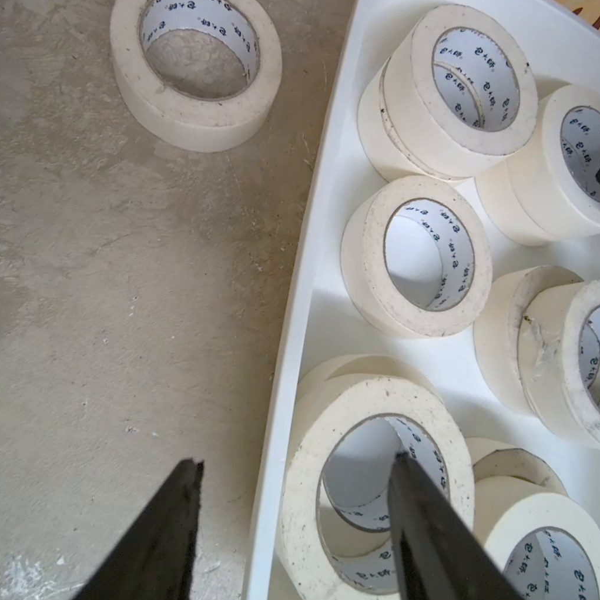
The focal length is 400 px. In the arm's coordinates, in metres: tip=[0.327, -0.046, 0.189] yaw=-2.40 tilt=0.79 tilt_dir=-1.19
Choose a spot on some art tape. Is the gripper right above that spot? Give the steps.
Art tape: pixel (372, 267)
Going straight down, the gripper lands at: (211, 412)
Offset right in the picture ≈ 0.099 m
Offset up in the picture ≈ 0.089 m
Picture right, in the arm's axes = (cos(yaw), sin(yaw)) = (cos(-2.40), sin(-2.40)) = (-0.737, -0.675)
Picture up, in the arm's axes = (-sin(yaw), cos(yaw)) = (0.675, -0.737)
Move = offset right × picture right + offset up × picture up = 0.099 × (-0.737, -0.675) + 0.089 × (0.675, -0.737) = (-0.013, -0.132) m
Target = tip + move = (0.327, -0.046) + (-0.013, -0.132) = (0.314, -0.178) m
Length of the move = √((-0.013)² + (-0.132)²) = 0.133 m
Lined up (within 0.02 m)? 0.133 ≥ 0.02, so no
